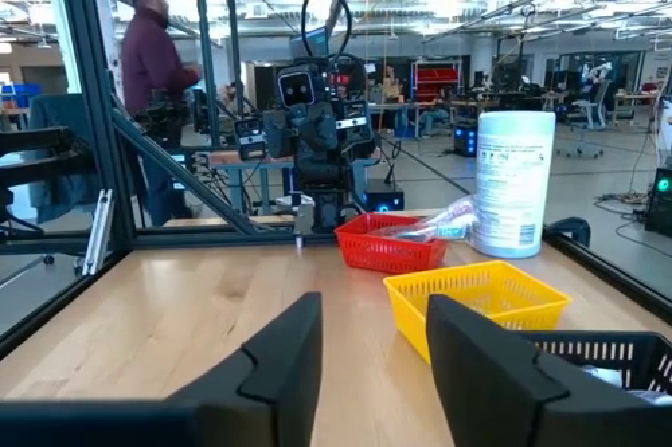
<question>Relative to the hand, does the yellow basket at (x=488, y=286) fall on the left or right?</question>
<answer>right</answer>
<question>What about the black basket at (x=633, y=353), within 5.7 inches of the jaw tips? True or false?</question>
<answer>false</answer>
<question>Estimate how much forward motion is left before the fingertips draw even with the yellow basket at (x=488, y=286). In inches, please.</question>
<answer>14.5 inches</answer>
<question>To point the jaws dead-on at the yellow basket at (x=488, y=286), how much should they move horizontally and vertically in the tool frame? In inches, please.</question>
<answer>right: 6.6 inches and down: 6.9 inches</answer>
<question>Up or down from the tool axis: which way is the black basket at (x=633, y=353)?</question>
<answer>down</answer>
